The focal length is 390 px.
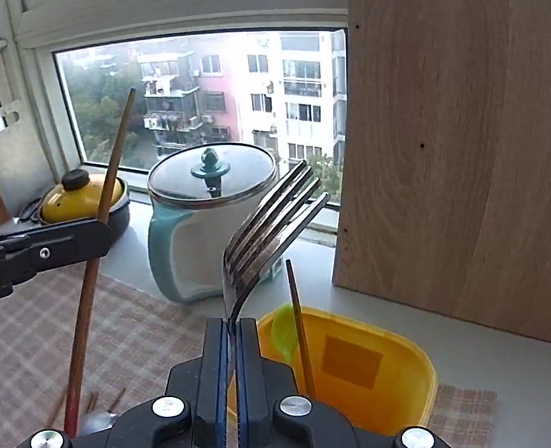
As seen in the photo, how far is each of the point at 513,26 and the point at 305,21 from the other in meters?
0.255

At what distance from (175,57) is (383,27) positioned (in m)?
0.375

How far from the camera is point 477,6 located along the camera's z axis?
307mm

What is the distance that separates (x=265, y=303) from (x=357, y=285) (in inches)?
4.84

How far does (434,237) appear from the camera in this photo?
430mm

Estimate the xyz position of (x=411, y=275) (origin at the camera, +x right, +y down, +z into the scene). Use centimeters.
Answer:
(16.9, 6.3, 46.2)

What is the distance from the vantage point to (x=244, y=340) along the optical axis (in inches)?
4.14

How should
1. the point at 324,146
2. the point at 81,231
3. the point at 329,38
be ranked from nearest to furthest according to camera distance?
the point at 81,231
the point at 329,38
the point at 324,146

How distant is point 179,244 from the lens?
1.422 ft

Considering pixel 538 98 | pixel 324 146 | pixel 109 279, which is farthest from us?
pixel 324 146

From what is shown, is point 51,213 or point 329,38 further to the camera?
point 51,213

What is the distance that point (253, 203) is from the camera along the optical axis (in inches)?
17.65

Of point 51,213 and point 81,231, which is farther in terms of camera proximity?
point 51,213

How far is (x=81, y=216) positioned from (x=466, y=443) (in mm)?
591

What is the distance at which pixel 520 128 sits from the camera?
1.109 feet

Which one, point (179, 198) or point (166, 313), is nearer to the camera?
point (179, 198)

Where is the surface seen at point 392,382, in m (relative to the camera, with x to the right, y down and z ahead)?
(0.097, 0.126, 0.288)

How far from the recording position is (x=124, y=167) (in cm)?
79.7

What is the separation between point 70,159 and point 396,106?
733 mm

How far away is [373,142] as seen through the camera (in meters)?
0.421

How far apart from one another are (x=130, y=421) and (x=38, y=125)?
873 millimetres

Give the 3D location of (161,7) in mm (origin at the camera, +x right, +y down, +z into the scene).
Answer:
(-155, -311, 483)

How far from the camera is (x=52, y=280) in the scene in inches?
21.24
